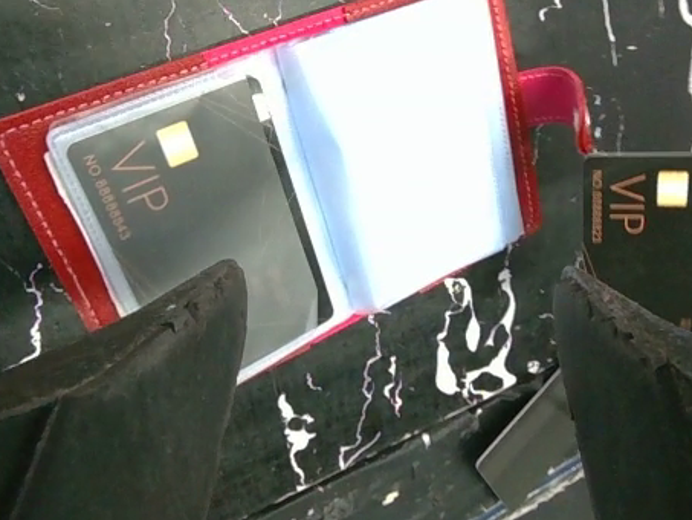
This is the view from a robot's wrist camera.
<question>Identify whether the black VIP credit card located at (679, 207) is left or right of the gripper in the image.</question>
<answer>right</answer>
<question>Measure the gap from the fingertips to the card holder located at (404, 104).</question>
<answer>0.08m</answer>
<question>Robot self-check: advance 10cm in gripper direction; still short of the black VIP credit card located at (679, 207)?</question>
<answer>no</answer>
